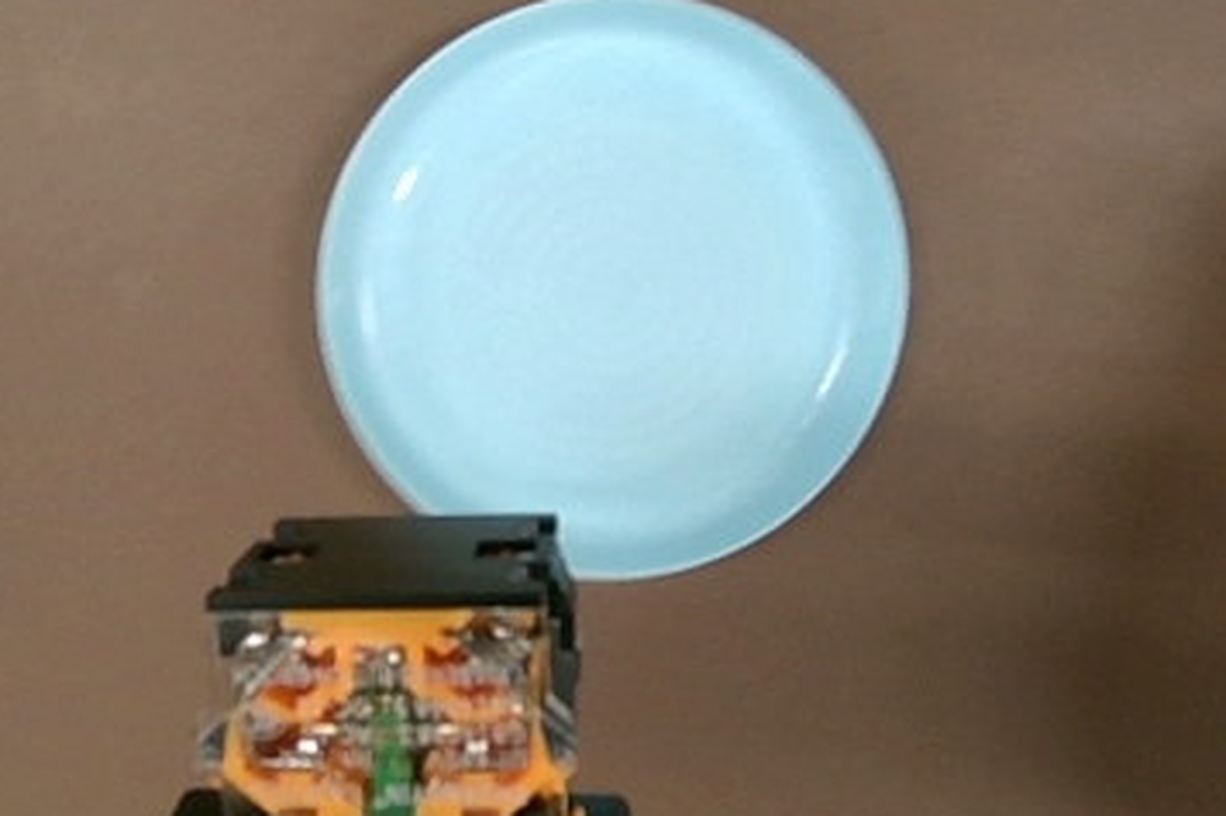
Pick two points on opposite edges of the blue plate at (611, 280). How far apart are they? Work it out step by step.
Physical span ≈ 18.9 cm
Opposite edges: (345, 163), (886, 394)
Apparent span = √((886 − 345)² + (394 − 163)²) = 588 px
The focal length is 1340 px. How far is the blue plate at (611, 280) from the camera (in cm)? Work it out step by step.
Distance = focal length × physical span ÷ apparent span = 1340 × 18.9 ÷ 588 = 43.1 cm
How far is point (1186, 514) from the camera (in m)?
0.451
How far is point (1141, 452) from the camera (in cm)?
44.9
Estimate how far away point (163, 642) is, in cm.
45.7
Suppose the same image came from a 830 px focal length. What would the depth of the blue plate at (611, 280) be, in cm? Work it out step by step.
Distance = focal length × physical span ÷ apparent span = 830 × 18.9 ÷ 588 = 26.7 cm
